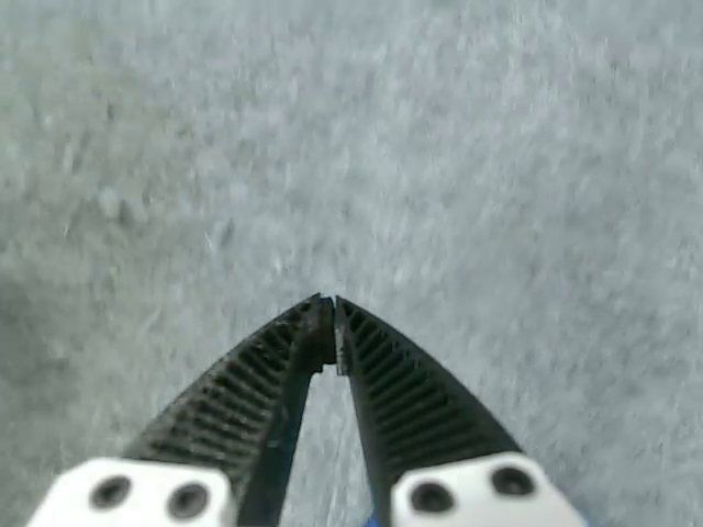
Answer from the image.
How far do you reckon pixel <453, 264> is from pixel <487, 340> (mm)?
about 45 millimeters

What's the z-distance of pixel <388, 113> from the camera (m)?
about 0.26 meters

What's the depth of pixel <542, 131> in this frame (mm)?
about 267 millimeters

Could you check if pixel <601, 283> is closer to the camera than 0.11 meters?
no

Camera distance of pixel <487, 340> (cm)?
about 26 centimeters

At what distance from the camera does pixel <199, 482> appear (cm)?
about 8 centimeters

